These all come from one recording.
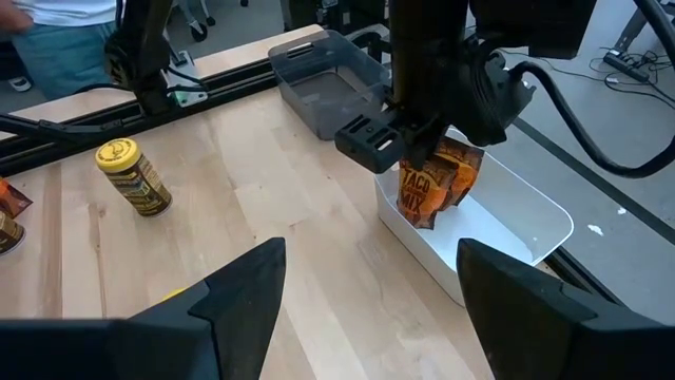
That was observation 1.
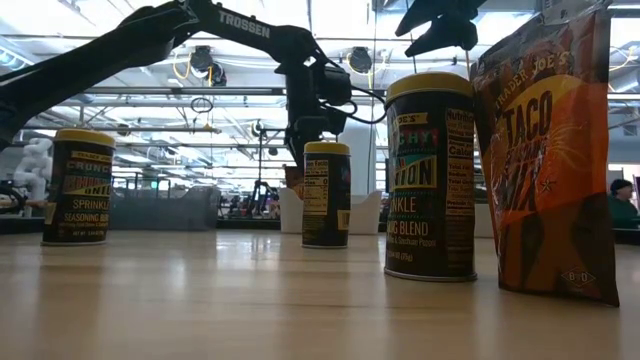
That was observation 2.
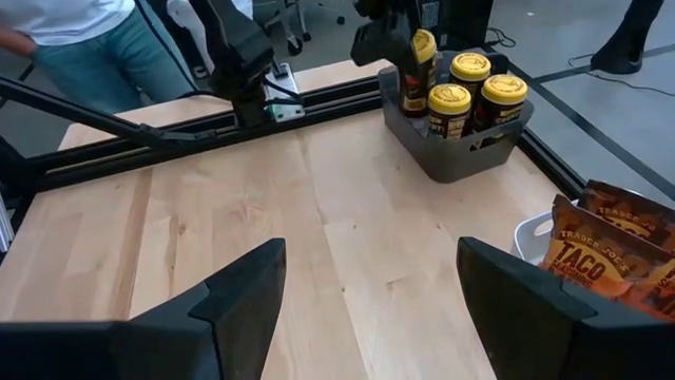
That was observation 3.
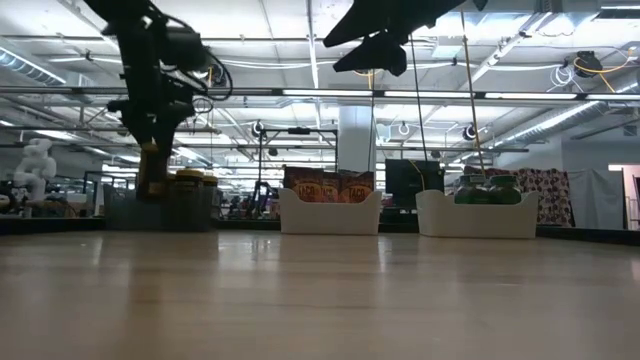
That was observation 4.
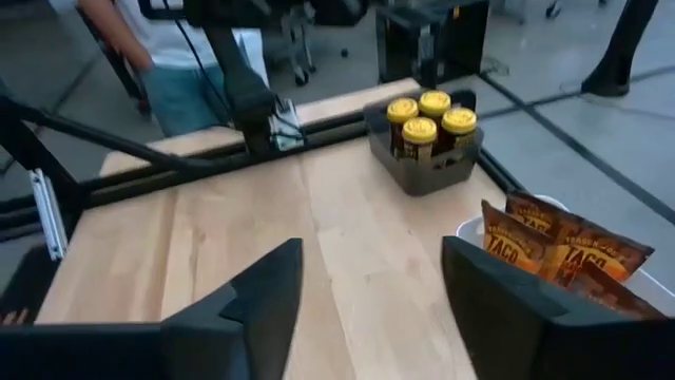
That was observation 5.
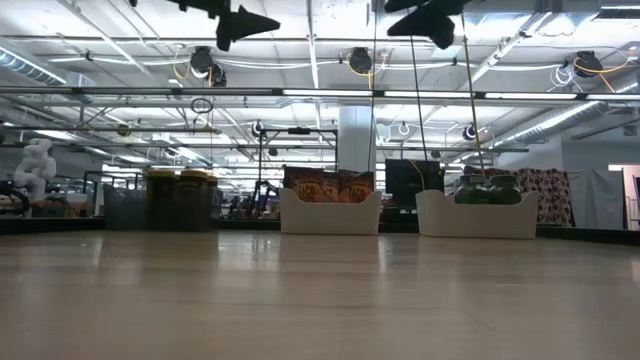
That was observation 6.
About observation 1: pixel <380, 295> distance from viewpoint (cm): 39
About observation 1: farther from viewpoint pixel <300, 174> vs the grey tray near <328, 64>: grey tray near <328, 64>
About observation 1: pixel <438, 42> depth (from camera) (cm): 24
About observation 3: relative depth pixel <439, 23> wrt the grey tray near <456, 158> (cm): 169
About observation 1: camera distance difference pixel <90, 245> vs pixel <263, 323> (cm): 37
